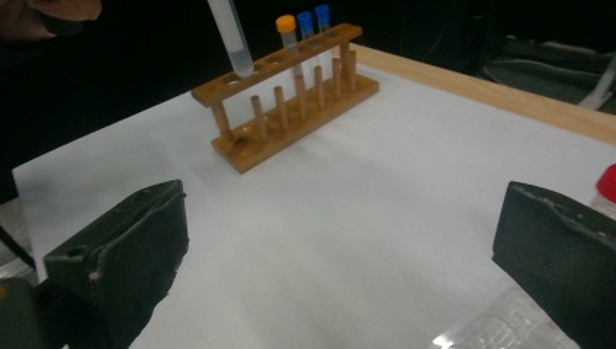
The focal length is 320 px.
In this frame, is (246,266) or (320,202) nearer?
(246,266)

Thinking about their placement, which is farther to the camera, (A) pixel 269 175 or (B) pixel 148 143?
(B) pixel 148 143

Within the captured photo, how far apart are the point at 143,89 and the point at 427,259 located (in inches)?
32.69

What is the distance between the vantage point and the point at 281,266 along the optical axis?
0.268 metres

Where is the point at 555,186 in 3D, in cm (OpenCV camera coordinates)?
(23.4, 1.2, 29.5)

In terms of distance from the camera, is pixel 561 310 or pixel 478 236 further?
pixel 478 236

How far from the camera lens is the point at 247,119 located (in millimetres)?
445

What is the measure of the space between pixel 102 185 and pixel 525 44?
89.63 inches

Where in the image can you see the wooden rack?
(291, 93)

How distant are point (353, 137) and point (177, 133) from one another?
244 millimetres

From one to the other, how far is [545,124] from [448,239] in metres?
0.215

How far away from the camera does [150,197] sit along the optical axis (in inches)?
3.04

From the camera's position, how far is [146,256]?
0.228 ft

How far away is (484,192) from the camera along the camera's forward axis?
0.301 m

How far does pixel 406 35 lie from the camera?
4.922 ft

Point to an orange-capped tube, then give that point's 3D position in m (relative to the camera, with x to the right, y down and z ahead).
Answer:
(286, 25), at (-0.023, -0.167, 0.354)

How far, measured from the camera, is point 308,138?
39.5 cm

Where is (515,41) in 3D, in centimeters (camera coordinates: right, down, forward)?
(125.2, -79.9, 189.0)

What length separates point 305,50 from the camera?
0.386m
